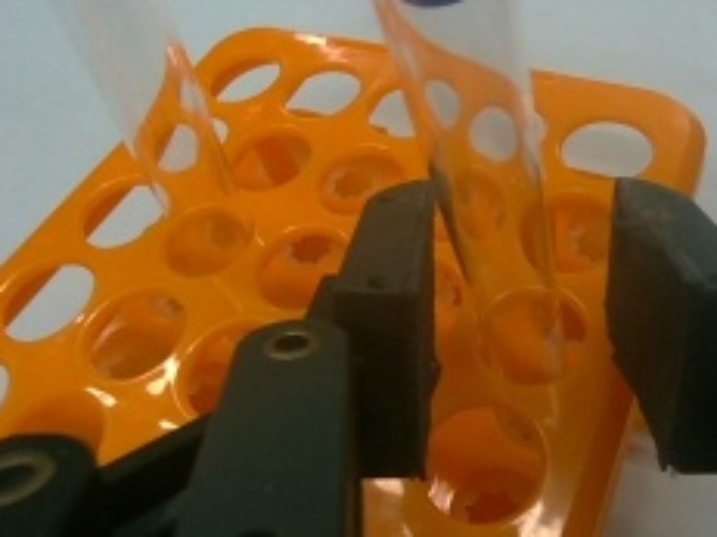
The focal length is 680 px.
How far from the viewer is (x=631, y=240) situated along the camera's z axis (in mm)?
84

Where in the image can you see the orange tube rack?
(287, 259)

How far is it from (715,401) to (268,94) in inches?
4.94

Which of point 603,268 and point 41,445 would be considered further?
point 603,268

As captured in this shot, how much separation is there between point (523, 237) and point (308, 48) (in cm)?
10.9

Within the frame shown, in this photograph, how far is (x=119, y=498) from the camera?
0.069 metres

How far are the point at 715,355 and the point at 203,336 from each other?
87 millimetres

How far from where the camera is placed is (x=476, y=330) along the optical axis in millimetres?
108

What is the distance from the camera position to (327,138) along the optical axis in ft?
0.495

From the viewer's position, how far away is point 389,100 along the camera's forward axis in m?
0.156

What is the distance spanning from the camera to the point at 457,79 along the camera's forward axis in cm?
6.9

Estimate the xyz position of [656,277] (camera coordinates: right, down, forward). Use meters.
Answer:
(0.036, 0.001, 0.077)

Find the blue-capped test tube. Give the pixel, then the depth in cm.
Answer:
(479, 169), 7.2 cm

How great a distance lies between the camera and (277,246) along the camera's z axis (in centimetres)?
13.5

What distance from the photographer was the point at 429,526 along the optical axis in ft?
0.316

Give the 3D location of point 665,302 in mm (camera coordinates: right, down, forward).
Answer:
(36, 4, 74)

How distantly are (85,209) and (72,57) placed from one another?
0.157 metres

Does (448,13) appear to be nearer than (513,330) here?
Yes

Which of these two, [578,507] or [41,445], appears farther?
[578,507]
